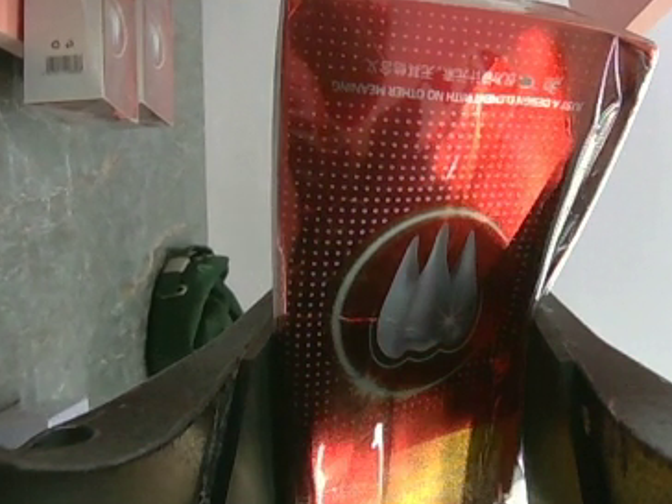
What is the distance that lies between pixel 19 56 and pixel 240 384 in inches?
14.08

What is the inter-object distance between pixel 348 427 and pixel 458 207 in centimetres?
4.1

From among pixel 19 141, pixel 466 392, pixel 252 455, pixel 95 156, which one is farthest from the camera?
pixel 95 156

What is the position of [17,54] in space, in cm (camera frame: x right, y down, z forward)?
(-16.6, -10.4, 39.2)

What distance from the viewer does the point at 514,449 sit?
12.9cm

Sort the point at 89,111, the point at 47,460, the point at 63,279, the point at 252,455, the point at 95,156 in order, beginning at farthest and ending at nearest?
1. the point at 95,156
2. the point at 63,279
3. the point at 89,111
4. the point at 252,455
5. the point at 47,460

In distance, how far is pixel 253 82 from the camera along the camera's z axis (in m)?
0.846

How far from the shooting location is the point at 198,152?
2.609ft

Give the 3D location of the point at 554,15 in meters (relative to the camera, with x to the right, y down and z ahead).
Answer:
(0.032, -0.035, 0.101)

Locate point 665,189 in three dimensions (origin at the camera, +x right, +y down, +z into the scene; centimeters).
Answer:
(38.5, -7.3, 80.6)

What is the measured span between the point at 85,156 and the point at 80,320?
112 mm

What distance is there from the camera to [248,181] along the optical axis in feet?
2.761

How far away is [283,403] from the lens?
119mm

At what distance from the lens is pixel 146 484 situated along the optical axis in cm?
6.4

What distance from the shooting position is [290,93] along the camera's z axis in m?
0.101

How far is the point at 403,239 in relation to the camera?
0.110m

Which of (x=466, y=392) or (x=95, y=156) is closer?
(x=466, y=392)

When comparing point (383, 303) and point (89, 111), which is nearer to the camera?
point (383, 303)

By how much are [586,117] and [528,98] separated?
0.034 ft

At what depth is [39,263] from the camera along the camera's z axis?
45.4 cm

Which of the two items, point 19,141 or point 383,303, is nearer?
point 383,303

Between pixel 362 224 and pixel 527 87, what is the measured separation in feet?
0.104

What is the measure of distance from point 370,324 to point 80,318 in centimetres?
42.9
